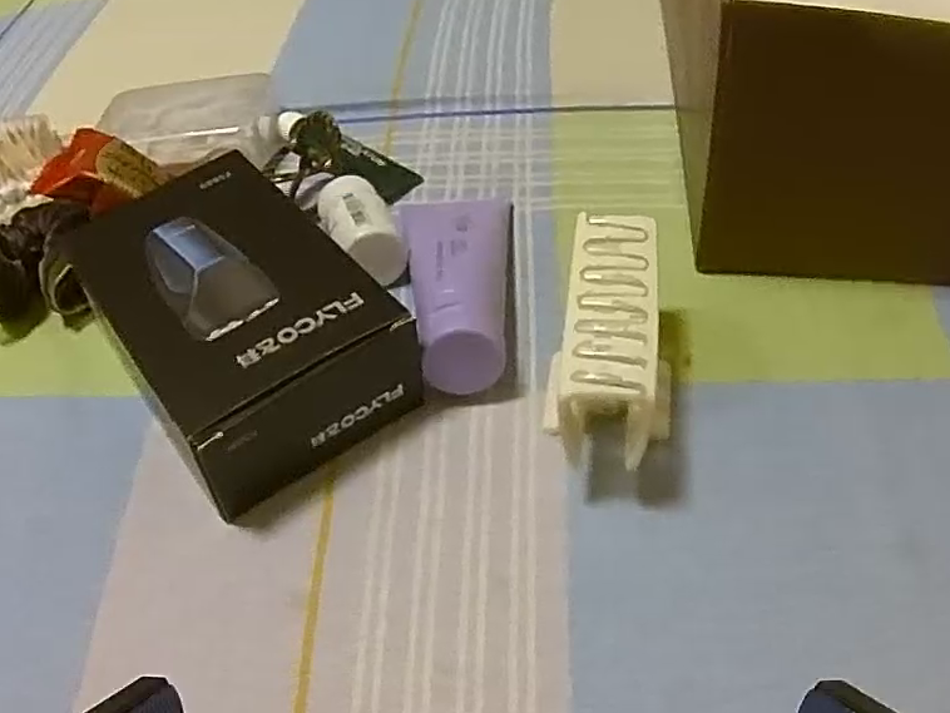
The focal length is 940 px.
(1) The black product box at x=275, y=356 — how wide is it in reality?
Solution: 0.077 m
